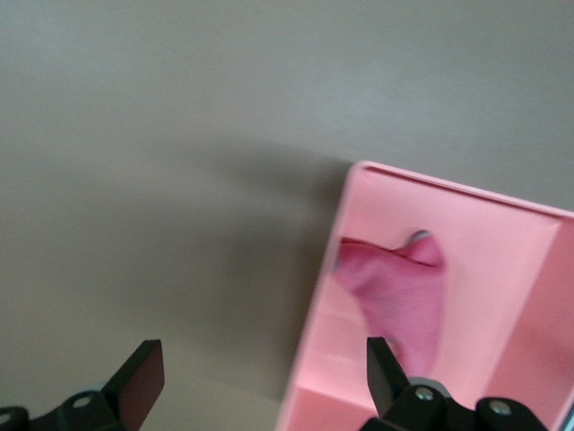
Input: How far is the cloth at <395, 292> from the spot at pixel <280, 387>?
[A] 0.14 m
[B] 0.20 m
[C] 0.42 m
[D] 0.29 m
Output: B
Input: Of the spot at pixel <280, 387> and the spot at pixel <423, 238>, which is a longer way from the camera?
[A] the spot at pixel <280, 387>
[B] the spot at pixel <423, 238>
Output: A
Input: Okay, the bin at <502, 234> versus the spot at pixel <256, 336>: which one's closer to the camera?
[A] the spot at pixel <256, 336>
[B] the bin at <502, 234>
Output: B
Input: Given 0.3 m, is the cloth at <395, 292> nearer the camera than that?
[A] No
[B] Yes
Output: A
Input: How far into the scene is the spot at pixel <433, 142>, counting from the camera?
[A] 1.40 m
[B] 0.36 m
[C] 0.71 m
Output: B
